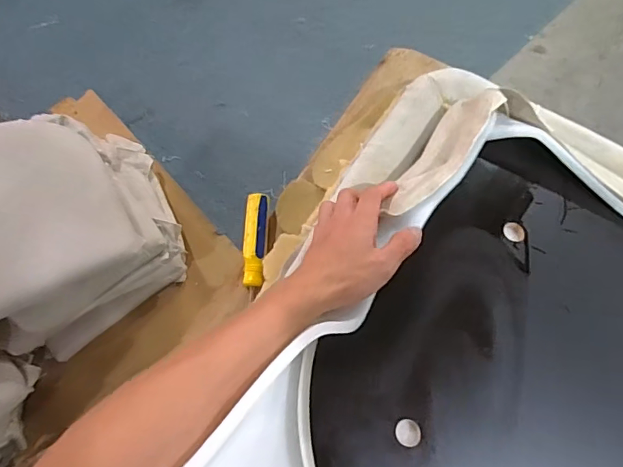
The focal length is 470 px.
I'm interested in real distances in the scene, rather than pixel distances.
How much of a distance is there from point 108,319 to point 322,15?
1629 mm

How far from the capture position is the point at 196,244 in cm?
152.9

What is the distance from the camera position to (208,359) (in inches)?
13.37

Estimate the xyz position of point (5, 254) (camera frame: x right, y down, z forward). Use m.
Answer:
(-0.693, 0.044, 1.037)

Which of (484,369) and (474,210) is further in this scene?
(474,210)

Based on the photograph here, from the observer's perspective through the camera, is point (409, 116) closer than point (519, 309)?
No

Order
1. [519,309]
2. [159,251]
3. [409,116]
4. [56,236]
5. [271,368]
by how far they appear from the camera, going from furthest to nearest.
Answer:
[159,251] → [56,236] → [409,116] → [519,309] → [271,368]

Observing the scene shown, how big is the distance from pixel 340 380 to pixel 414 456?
82 millimetres

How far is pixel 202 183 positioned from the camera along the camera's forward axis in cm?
172.9

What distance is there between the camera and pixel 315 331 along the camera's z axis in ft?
1.27

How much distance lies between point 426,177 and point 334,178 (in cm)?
12.1

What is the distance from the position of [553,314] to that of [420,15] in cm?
220.3

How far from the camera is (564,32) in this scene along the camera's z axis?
2.02m

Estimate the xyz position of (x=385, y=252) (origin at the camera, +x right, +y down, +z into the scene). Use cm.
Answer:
(6.2, 1.4, 40.7)

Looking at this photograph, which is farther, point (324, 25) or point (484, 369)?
point (324, 25)

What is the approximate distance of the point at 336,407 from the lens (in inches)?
16.14

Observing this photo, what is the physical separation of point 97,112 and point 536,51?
177.6 cm

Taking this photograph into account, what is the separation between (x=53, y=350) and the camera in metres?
1.34

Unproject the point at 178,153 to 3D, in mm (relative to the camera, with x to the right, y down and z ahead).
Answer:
(-513, -312, 1753)

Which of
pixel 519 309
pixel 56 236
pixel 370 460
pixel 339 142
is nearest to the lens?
pixel 370 460

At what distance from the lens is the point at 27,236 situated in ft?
3.46

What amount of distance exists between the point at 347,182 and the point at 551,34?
2.01 metres

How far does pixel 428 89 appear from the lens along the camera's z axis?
55.4 cm
